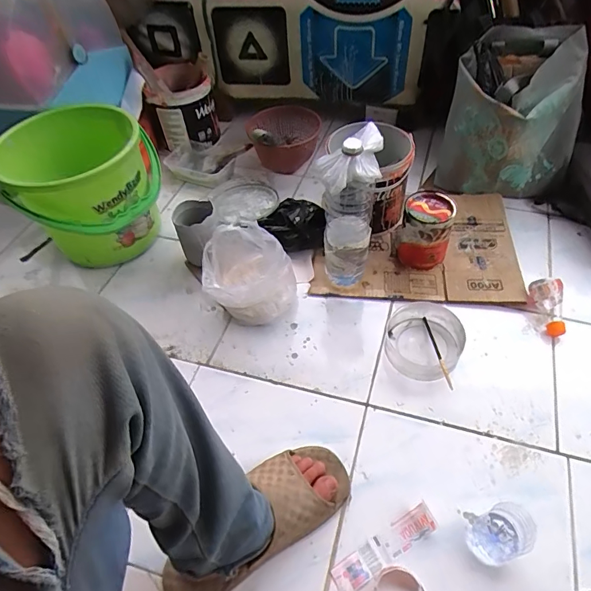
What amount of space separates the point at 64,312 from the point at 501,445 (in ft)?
2.048

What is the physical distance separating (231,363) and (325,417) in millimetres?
212

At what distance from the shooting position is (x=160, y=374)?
15.20 inches

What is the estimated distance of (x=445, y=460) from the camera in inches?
25.42

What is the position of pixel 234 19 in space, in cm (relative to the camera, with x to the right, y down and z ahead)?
(-19.1, -86.1, 134.2)

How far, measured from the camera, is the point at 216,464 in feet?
1.540

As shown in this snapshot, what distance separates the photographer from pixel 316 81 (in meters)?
1.310

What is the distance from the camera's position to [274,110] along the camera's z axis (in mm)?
1233

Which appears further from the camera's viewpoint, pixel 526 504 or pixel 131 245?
pixel 131 245

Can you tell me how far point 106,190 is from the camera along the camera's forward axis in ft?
2.855

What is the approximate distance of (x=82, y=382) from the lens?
304mm

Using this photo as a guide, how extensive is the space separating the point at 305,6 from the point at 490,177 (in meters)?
0.735

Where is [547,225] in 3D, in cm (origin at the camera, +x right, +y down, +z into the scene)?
(58.7, -16.3, 98.7)

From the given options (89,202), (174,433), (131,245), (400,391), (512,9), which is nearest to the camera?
(174,433)

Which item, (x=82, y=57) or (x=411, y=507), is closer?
(x=411, y=507)

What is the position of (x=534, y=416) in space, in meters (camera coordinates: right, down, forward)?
(0.397, 0.200, 0.713)

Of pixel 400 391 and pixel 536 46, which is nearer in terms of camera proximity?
pixel 400 391

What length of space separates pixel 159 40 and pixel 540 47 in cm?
125.0

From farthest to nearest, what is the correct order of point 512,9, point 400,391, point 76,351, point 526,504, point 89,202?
1. point 512,9
2. point 89,202
3. point 400,391
4. point 526,504
5. point 76,351

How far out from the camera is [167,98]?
3.913 feet

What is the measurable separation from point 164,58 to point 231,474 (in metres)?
1.502

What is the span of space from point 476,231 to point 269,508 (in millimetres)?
743

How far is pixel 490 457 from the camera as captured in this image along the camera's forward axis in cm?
64.3
